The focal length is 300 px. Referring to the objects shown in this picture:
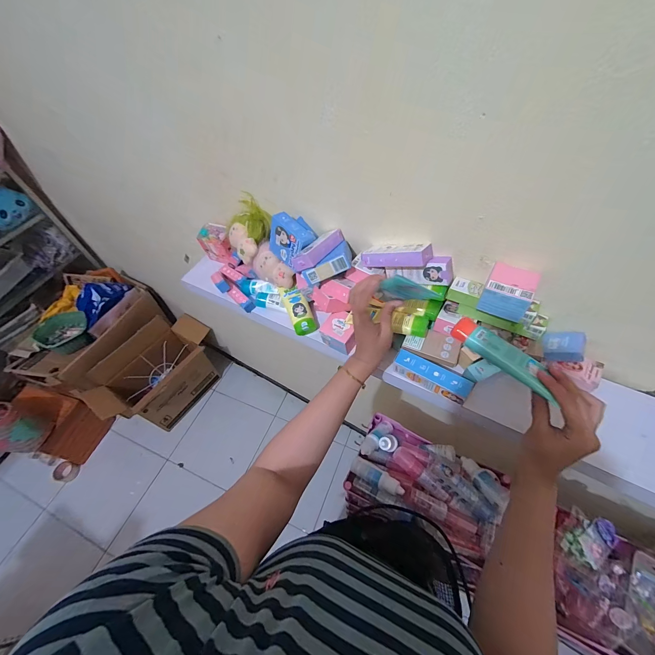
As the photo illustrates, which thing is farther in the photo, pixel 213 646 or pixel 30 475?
pixel 30 475

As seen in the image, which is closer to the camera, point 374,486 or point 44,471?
point 374,486

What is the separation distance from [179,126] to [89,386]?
44.72 inches

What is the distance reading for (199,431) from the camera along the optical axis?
5.106 feet

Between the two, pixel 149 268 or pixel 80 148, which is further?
pixel 149 268

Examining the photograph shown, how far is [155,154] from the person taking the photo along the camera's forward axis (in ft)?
4.265

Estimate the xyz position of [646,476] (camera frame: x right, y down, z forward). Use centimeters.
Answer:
(43.7, 20.5, 40.8)

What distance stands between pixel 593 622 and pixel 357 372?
0.533m

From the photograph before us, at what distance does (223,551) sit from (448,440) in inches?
32.11

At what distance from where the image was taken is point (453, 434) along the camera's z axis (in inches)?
35.27

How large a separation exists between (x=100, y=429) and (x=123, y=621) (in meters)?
1.633

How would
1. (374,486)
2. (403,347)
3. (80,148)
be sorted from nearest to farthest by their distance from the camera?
(403,347)
(374,486)
(80,148)

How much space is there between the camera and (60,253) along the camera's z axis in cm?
139.6

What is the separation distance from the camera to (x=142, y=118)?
1149 mm

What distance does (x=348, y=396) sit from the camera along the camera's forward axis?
1.540 ft

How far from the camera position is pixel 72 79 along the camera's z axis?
110.5 cm

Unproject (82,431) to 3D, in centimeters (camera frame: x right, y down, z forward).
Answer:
(-108.8, 46.4, 132.2)

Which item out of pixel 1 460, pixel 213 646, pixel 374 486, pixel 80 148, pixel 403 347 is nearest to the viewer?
pixel 213 646

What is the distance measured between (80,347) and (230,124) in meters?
1.166

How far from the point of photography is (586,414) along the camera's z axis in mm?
343

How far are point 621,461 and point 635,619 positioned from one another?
0.250m

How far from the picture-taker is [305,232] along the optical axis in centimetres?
56.1

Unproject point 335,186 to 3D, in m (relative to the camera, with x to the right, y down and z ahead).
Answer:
(0.015, -0.274, 0.578)
